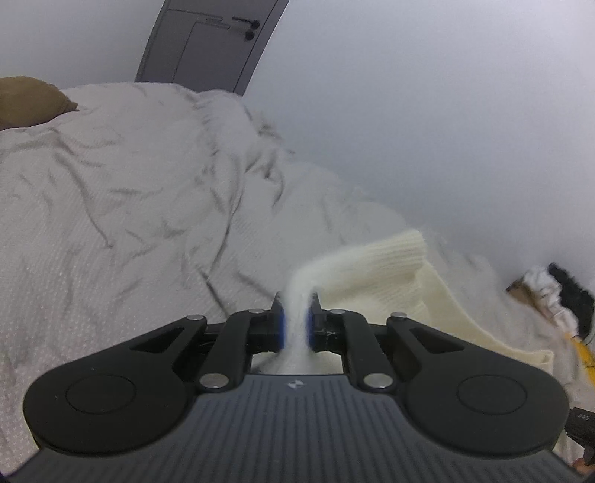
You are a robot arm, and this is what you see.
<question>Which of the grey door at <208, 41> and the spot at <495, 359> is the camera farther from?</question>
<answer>the grey door at <208, 41></answer>
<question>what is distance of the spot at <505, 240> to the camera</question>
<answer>99.5 centimeters</answer>
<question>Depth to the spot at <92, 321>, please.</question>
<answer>17.9 centimeters</answer>
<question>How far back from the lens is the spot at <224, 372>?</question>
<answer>6.3 centimeters</answer>
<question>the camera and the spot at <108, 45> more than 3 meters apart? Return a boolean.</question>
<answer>false</answer>
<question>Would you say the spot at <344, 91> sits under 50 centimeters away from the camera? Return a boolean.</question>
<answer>false</answer>
